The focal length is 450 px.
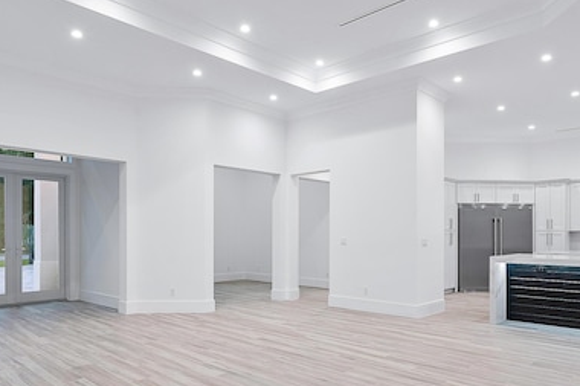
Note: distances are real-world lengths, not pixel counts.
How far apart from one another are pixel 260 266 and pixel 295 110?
481 cm

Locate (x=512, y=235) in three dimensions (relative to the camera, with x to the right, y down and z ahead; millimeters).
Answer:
(4885, 952, 9513)

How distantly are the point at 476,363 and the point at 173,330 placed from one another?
144 inches

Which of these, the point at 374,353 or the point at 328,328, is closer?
the point at 374,353

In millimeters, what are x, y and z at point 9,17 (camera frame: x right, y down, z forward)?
(-2925, -1806, 5117)

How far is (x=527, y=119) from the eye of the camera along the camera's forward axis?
346 inches

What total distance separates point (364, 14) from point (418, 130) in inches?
77.5

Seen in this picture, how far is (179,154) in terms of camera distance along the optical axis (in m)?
7.20

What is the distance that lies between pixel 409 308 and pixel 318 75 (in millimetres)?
3878

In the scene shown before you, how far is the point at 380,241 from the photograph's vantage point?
22.5ft

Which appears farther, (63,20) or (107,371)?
(63,20)

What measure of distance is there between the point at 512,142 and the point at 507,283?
17.8 feet

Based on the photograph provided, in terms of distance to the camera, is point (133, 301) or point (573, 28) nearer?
point (573, 28)

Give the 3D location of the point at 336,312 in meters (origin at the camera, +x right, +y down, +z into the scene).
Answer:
(0.75, 1.89, 6.86)

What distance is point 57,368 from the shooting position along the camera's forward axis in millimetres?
4029

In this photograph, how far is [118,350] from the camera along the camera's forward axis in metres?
4.66

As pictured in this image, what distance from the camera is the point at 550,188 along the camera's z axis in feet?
31.5

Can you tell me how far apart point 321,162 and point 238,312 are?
293 centimetres

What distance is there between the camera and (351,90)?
23.8ft

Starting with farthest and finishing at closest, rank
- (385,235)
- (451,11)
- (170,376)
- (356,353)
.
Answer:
(385,235) → (451,11) → (356,353) → (170,376)

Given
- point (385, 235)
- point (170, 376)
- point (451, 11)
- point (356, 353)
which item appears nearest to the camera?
point (170, 376)

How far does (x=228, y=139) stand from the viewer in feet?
25.1

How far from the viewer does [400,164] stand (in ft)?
22.1
